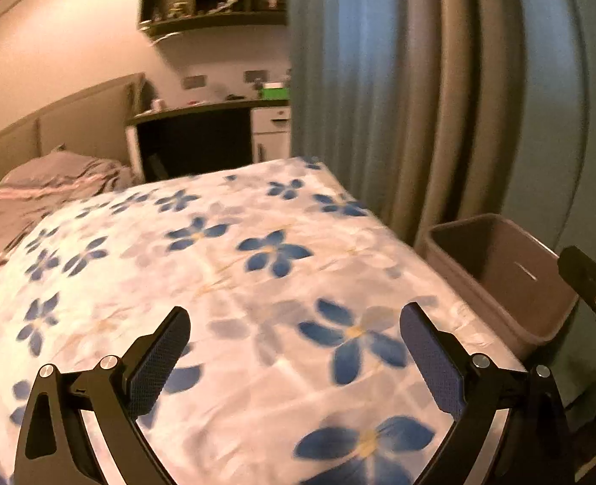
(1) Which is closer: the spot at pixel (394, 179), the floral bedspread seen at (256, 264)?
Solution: floral bedspread seen at (256, 264)
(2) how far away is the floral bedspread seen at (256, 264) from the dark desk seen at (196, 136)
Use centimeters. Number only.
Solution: 142.9
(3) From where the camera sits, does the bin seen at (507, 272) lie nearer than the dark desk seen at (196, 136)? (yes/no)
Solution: yes
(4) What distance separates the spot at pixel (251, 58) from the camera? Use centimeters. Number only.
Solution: 155.3
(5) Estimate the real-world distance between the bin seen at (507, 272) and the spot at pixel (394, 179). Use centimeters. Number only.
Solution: 35.5
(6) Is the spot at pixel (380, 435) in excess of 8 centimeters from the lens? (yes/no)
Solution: yes
